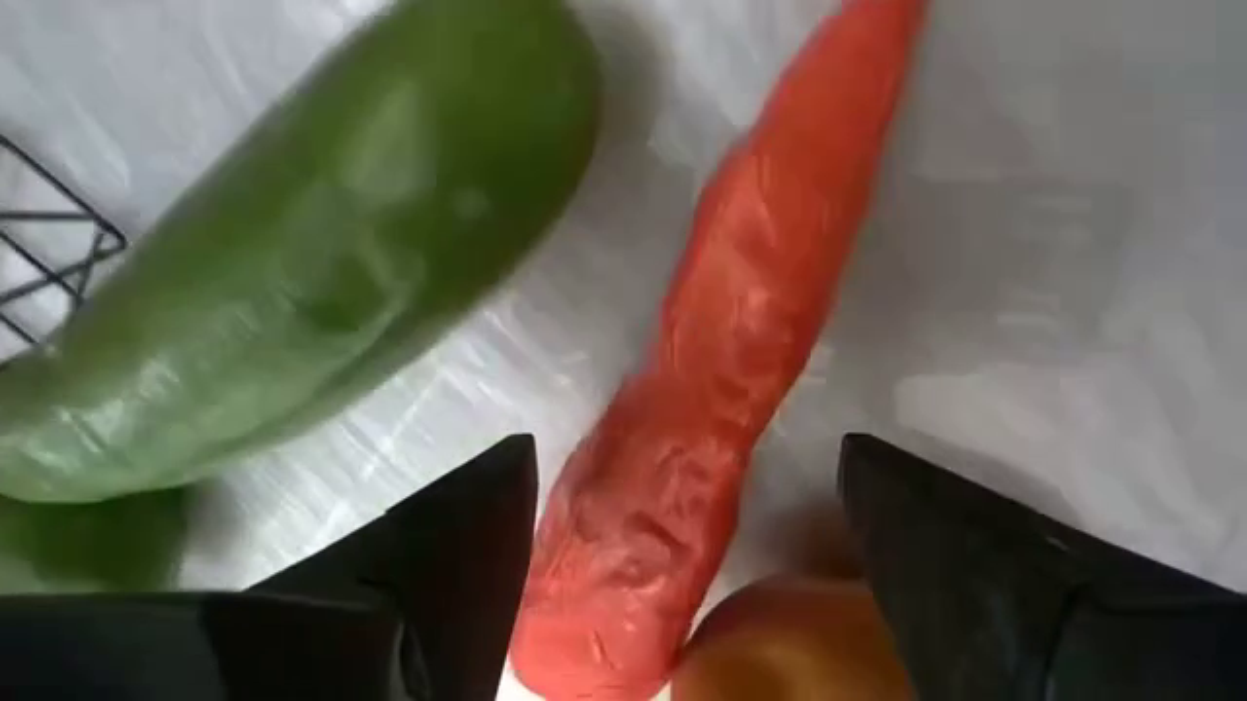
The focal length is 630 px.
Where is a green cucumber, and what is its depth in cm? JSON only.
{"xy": [312, 273], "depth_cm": 10.0}
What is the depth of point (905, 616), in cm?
8.6
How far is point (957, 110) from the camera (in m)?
0.10
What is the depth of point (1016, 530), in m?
0.07
